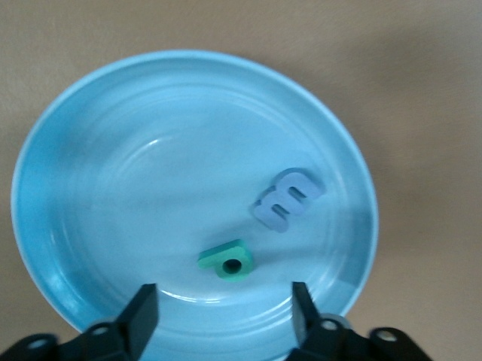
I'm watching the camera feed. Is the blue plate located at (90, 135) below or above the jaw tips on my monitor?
above

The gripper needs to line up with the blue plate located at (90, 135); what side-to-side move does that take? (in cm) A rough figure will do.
left 7 centimetres

